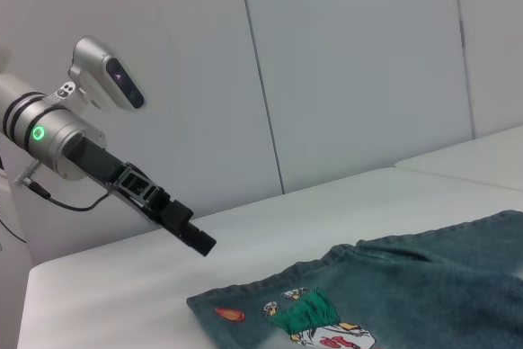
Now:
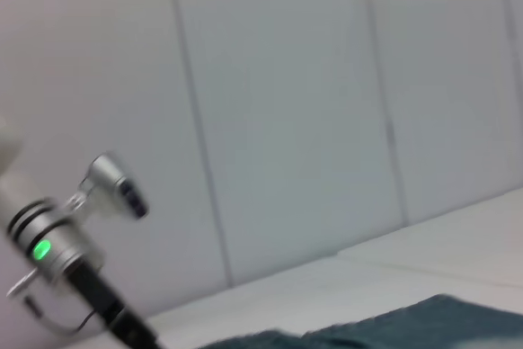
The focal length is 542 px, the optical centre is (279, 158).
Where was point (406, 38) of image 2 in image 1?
out of view
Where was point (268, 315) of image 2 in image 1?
[320, 222]
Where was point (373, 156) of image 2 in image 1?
[441, 62]
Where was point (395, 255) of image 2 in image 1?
[459, 168]
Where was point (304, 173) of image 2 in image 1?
[364, 78]
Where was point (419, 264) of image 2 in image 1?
[485, 178]
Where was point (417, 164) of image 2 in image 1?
[490, 71]
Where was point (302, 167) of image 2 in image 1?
[362, 72]
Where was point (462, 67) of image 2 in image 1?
out of view
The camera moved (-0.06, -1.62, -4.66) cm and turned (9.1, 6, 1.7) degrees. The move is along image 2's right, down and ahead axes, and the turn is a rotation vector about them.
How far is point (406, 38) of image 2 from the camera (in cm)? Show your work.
Match in image 1: out of view, so can't triangulate
Estimated depth: about 110.0 cm
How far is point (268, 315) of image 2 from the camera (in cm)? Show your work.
Match in image 1: (320, 222)
Lens distortion: small
Corrected for the turn = (320, 222) rotated by (-9.1, -6, -1.7) degrees = (267, 311)
Parallax in y = 311 - 315 = -4 px, too small to triangulate
Estimated depth: about 73.8 cm
